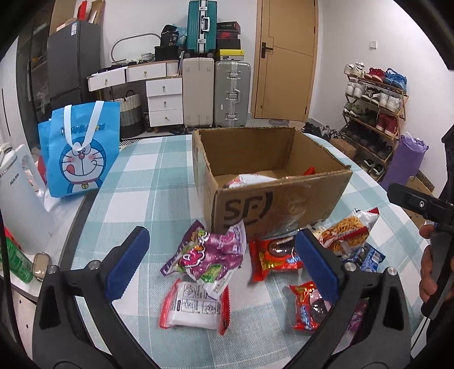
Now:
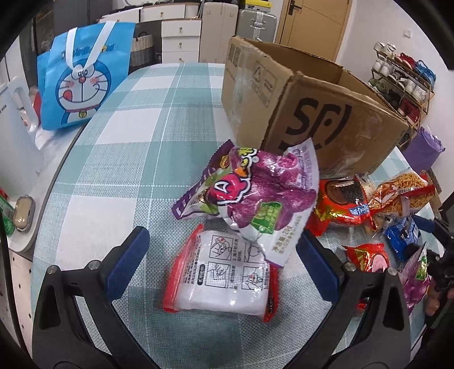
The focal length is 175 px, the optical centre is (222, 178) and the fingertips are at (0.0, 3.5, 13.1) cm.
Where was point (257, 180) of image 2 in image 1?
[209, 251]
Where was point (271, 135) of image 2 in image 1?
[215, 223]
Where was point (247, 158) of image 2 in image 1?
[201, 238]
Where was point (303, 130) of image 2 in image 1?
[237, 215]
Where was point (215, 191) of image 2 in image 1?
[183, 260]
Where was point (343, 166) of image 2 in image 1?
[288, 224]
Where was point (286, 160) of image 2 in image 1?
[225, 237]
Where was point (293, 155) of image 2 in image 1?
[231, 233]
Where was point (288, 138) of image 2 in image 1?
[228, 222]
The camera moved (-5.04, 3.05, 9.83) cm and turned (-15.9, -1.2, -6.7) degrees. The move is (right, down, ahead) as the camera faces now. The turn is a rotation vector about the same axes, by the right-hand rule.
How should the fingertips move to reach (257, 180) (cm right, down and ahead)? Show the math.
Match in image 1: (209, 251)
Lens distortion: small
With the camera's turn undone = (209, 251) rotated by (15.9, 1.2, 6.7) degrees = (208, 197)
Shift in x = 208 - 257 = -49 px
Pixels from centre = 208 - 222 = -14 px
Depth = (focal length * move right - pixels from centre * move ahead) / shift = (175 * (-5.04) - (-14) * 9.83) / (-49) = (-882 - (-137.62)) / (-49) = -744.38 / (-49) = 15.2 cm
Right of the camera = (x - centre x) * depth / focal length = (257 - 222) * 15.2 / 175 = 3.0 cm
Down from the camera = (y - centre y) * depth / focal length = (180 - 178) * 15.2 / 175 = 0.2 cm
Offset = (right, down, depth) - fingertips = (3.0, 0.2, 15.2) - (0.0, 3.5, 13.1) = (3.0, -3.3, 2.1) cm
Is that point where the fingertips would close? no
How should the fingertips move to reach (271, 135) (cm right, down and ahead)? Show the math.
Match in image 1: (215, 223)
Lens distortion: small
With the camera's turn undone = (215, 223) rotated by (15.9, 1.2, 6.7) degrees = (217, 173)
Shift in x = 217 - 271 = -54 px
Pixels from centre = 217 - 222 = -5 px
Depth = (focal length * move right - pixels from centre * move ahead) / shift = (175 * (-5.04) - (-5) * 9.83) / (-54) = (-882 - (-49.15)) / (-54) = -832.85 / (-54) = 15.4 cm
Right of the camera ~ 4.6 cm
Down from the camera ~ -3.9 cm
Offset = (right, down, depth) - fingertips = (4.6, -3.9, 15.4) - (0.0, 3.5, 13.1) = (4.6, -7.4, 2.3) cm
Is that point where the fingertips would close? no
